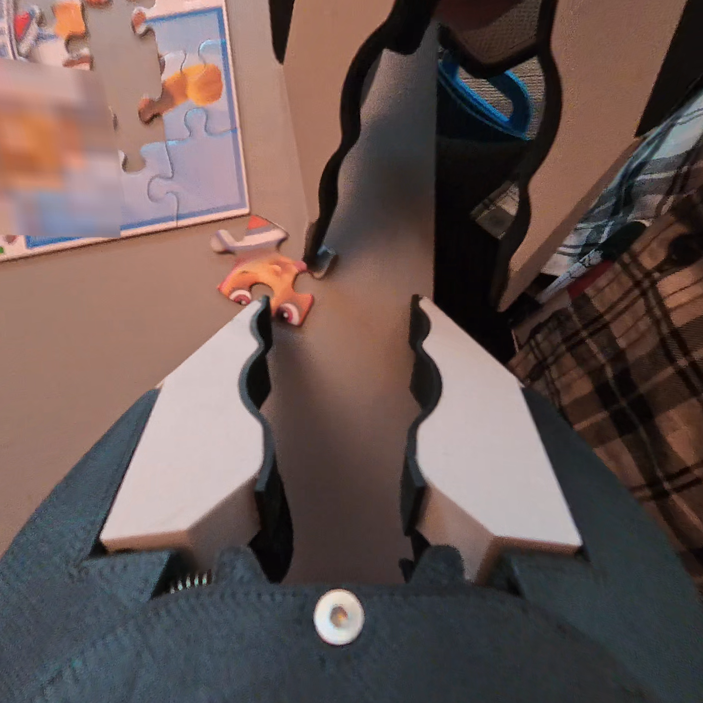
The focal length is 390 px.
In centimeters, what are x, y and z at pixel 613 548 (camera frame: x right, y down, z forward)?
(4.0, 3.0, 6.2)

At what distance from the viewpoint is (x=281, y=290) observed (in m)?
0.157

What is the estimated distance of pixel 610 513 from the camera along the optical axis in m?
0.067

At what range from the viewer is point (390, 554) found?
0.481 ft

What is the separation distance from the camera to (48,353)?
0.163m

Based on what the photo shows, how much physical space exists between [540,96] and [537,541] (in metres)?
0.917

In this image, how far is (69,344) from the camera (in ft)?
0.534

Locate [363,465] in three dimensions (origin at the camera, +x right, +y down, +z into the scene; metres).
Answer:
(0.004, 0.043, 0.150)

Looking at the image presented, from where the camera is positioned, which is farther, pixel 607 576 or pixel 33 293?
pixel 33 293

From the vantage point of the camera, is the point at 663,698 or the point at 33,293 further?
the point at 33,293

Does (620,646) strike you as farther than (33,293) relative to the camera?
No

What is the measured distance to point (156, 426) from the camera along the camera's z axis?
0.266 feet

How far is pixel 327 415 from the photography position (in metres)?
0.153

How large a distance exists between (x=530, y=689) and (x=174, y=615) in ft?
0.138

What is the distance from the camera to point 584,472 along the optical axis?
0.242 feet

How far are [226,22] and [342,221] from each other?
0.106m

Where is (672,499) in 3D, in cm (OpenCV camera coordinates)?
(15.0, 6.9, 19.0)

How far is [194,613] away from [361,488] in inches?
4.09

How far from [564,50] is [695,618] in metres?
0.109

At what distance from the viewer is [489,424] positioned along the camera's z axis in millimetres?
83

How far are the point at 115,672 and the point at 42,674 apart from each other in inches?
0.44
